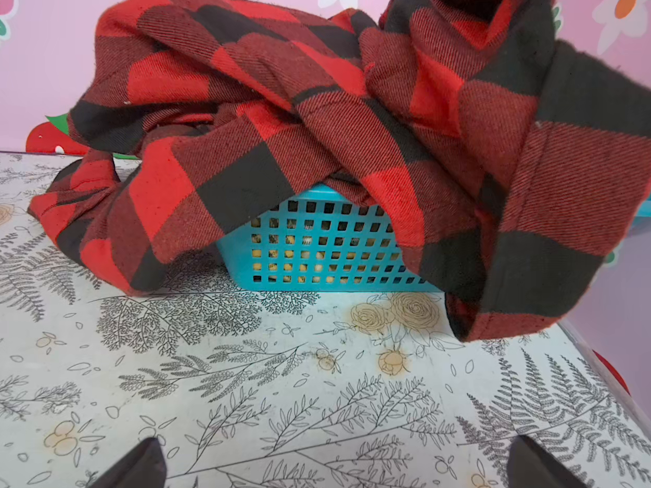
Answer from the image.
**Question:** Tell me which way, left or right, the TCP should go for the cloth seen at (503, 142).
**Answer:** right

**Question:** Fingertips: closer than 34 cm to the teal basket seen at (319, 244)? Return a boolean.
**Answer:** true

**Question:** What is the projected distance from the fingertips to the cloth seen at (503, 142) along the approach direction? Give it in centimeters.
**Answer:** 6.2 cm

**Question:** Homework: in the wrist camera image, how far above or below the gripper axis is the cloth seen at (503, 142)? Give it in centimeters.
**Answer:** 6.7 cm up

